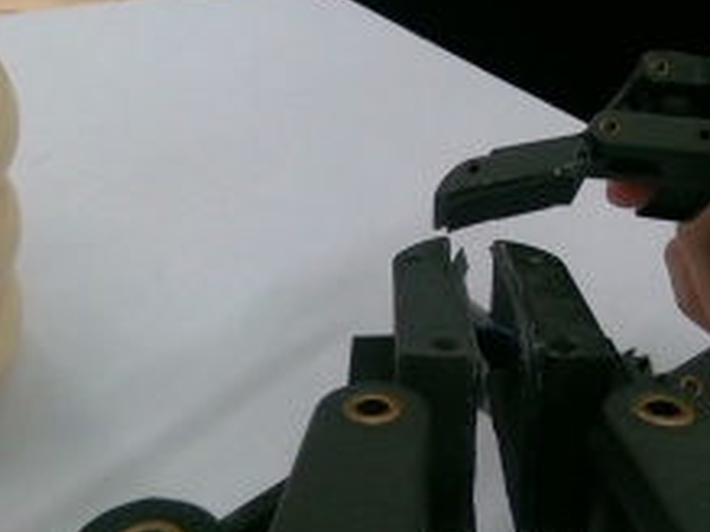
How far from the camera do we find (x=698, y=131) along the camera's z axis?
0.171 metres

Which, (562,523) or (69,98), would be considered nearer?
(562,523)

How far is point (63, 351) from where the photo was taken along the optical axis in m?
0.239

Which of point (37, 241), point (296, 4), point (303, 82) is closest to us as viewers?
point (37, 241)

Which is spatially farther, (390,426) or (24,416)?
(24,416)

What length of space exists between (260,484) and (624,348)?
0.187 meters

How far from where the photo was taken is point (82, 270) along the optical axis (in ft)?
0.890

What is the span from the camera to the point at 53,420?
217mm

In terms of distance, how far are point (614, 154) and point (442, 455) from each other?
120 mm

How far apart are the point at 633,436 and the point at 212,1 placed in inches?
19.68

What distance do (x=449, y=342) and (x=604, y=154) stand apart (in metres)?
0.112

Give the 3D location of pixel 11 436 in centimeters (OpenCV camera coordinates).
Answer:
(-10.0, 5.0, 20.9)

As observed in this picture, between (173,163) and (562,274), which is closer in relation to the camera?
(562,274)

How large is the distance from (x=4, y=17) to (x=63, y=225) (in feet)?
0.619

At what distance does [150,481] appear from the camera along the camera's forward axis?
0.209 metres

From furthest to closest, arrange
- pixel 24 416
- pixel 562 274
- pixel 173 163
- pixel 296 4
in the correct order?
pixel 296 4
pixel 173 163
pixel 24 416
pixel 562 274

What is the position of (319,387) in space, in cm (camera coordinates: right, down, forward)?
(-1.2, 4.4, 25.4)

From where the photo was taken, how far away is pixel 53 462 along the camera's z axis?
20.6 centimetres

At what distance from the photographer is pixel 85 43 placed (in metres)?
0.411

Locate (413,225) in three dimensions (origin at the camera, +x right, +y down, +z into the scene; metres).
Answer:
(0.030, -0.020, 0.355)

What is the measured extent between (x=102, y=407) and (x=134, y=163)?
14.4 centimetres

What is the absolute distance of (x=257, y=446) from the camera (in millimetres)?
229

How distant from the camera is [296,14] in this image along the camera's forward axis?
535mm
